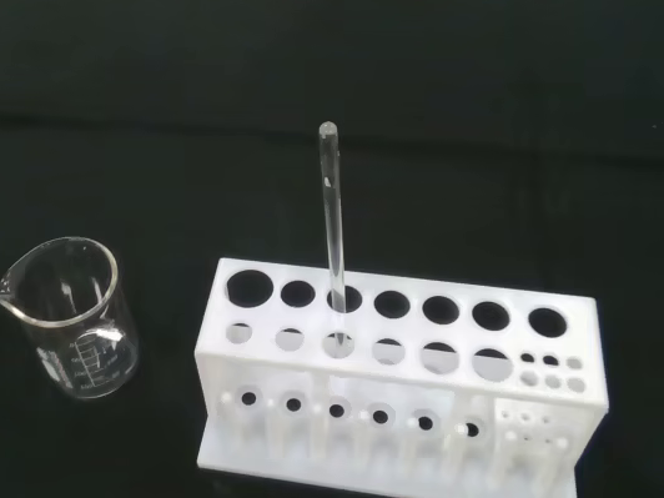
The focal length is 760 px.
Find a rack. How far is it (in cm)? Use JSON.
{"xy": [402, 380], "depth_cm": 42.3}
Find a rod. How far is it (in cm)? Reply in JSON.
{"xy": [333, 217], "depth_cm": 38.0}
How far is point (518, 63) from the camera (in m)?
0.74
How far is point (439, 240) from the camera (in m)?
0.60
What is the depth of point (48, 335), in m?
0.46
